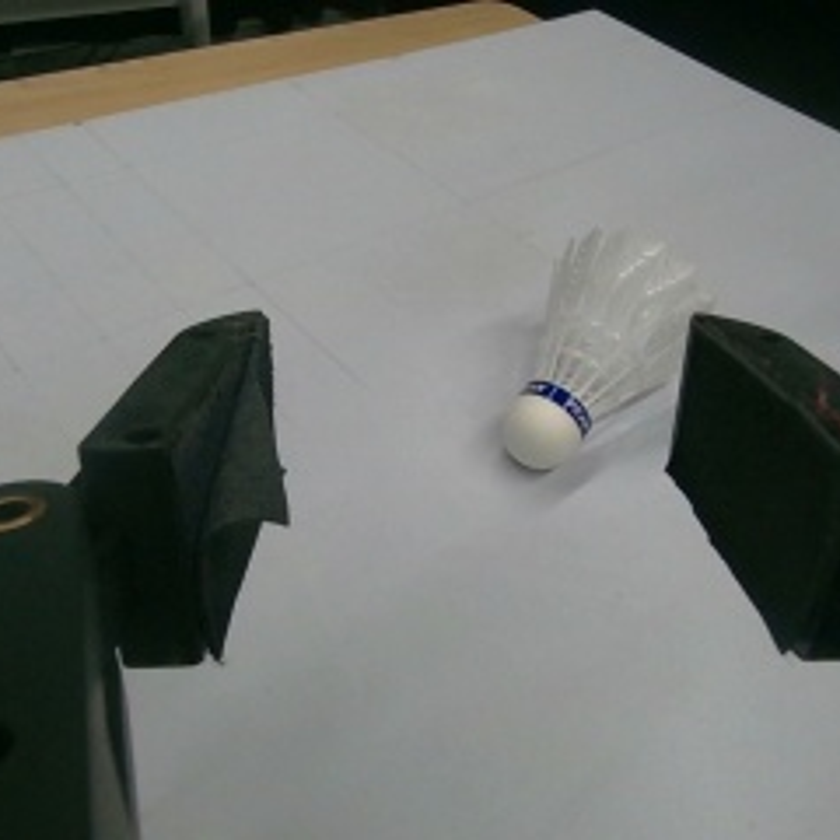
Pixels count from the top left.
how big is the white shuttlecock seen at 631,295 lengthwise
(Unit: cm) 8.3 centimeters or so.
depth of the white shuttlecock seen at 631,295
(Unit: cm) The white shuttlecock seen at 631,295 sits about 24.5 centimeters away.
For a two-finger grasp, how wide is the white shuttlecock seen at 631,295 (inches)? 1.7 inches, roughly.
